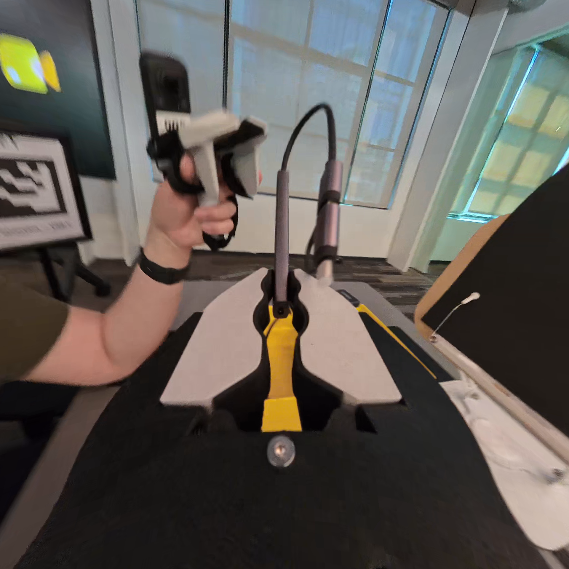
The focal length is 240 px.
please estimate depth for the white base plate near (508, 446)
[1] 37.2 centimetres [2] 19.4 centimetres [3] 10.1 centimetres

1

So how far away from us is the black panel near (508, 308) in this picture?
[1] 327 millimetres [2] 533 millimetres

1

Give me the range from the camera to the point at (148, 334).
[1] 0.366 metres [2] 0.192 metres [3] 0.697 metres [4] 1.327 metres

1

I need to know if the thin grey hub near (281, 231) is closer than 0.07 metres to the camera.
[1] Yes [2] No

2

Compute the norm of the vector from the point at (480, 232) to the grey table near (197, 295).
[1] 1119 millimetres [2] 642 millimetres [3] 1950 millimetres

2

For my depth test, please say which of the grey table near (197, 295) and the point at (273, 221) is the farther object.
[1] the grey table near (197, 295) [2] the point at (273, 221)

2

